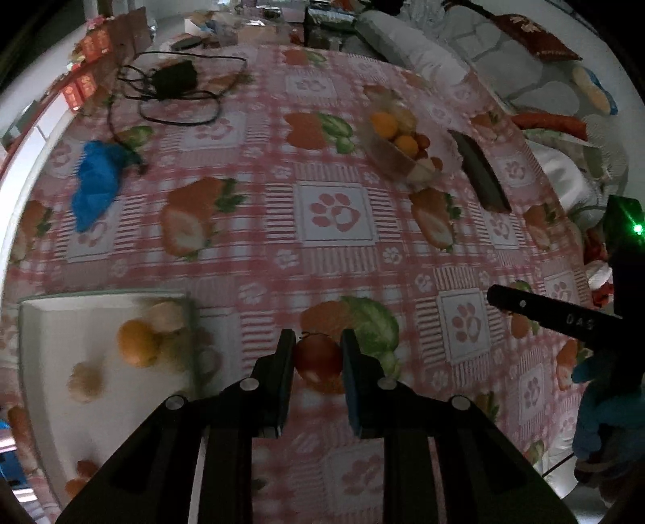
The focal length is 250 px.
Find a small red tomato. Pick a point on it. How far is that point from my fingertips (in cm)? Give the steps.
Where the fingertips would meet: at (316, 339), depth ~ 13.1 cm
Small red tomato: at (317, 353), depth ~ 10.6 cm
Ahead = object depth - fingertip depth = 10.6 - 13.1 = -2.5 cm
Right of the fingertips ~ 0.0 cm
Down from the fingertips ~ 0.0 cm
Straight-line distance = sqrt(ahead**2 + right**2 + down**2) = sqrt((-2.5)**2 + 0.0**2 + 0.0**2) = 2.5 cm
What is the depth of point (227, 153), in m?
0.225
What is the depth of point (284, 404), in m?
0.078
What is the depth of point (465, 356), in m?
0.203
